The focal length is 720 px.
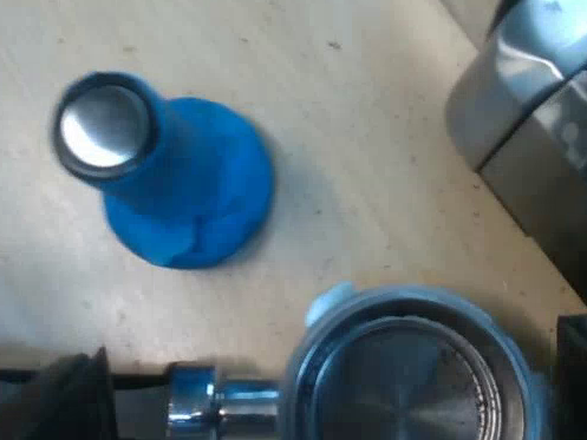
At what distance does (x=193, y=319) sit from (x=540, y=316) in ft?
0.32

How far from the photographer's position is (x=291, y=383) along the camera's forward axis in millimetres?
172

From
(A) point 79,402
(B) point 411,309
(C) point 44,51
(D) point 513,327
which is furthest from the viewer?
(C) point 44,51

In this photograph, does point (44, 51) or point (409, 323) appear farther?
point (44, 51)

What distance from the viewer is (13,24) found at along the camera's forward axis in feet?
0.76

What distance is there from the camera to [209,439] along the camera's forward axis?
183 millimetres

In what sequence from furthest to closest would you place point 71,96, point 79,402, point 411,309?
point 411,309
point 71,96
point 79,402

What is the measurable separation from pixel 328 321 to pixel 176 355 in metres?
0.06

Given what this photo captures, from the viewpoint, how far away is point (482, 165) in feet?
0.62

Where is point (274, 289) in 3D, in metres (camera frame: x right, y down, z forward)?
(-0.005, 0.020, 0.208)

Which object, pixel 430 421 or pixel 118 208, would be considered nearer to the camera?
pixel 430 421

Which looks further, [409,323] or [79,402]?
[409,323]

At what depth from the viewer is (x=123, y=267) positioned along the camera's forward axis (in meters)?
0.21

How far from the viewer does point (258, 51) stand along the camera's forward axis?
220 millimetres

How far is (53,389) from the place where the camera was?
9.3cm

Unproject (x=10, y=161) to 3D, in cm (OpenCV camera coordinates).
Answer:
(-8.6, -1.8, 22.4)

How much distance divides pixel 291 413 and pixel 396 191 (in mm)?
73

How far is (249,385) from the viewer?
190 millimetres

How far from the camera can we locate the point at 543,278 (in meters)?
0.20

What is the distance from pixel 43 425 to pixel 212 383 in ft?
0.34

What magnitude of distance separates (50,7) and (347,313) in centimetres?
13.9

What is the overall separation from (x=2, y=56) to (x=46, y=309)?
3.18 inches

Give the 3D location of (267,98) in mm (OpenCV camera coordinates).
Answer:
(-8, -37, 218)
